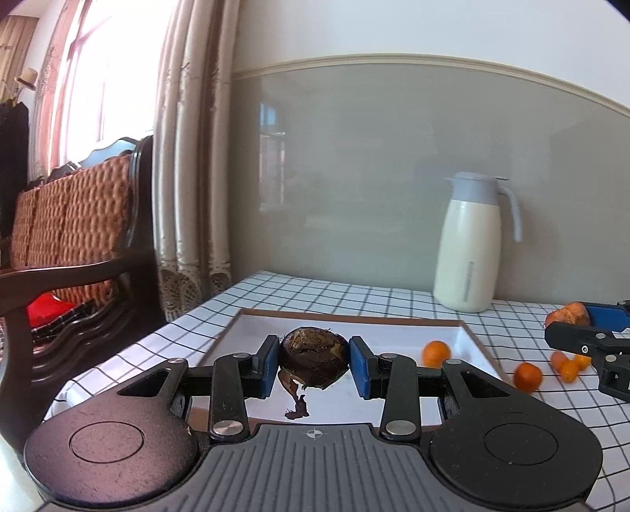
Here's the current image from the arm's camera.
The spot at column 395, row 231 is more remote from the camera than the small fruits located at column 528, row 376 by 38.6 cm.
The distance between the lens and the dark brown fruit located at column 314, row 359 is 13.3 cm.
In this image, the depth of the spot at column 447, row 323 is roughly 40.2 cm.
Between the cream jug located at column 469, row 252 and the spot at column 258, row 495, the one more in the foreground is the spot at column 258, row 495.
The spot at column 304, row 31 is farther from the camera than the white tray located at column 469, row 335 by 23.4 cm.
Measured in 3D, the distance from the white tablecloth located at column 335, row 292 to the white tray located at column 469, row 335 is 33.0 cm.
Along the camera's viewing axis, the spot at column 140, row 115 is 95.3 cm out.
